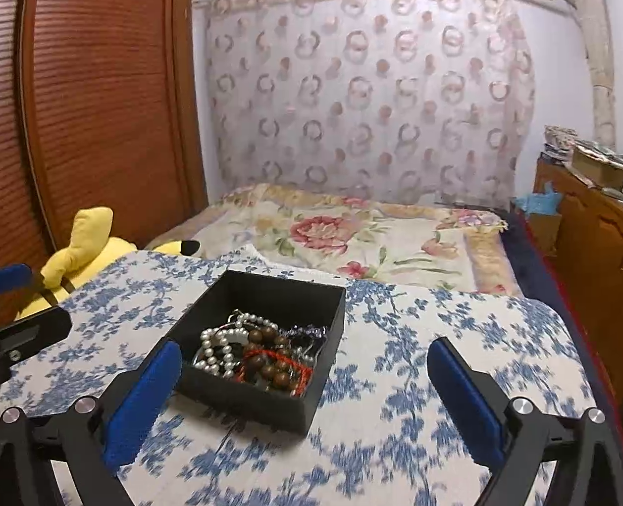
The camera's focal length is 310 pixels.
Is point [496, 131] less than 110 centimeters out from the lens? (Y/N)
N.
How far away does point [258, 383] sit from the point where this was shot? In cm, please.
Around 23.1 centimeters.
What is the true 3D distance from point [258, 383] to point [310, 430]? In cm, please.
Around 5.7 centimeters.
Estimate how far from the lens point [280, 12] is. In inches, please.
Around 63.2 inches.
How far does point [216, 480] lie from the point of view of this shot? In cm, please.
Around 16.8 centimeters.
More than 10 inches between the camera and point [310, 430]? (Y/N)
N.
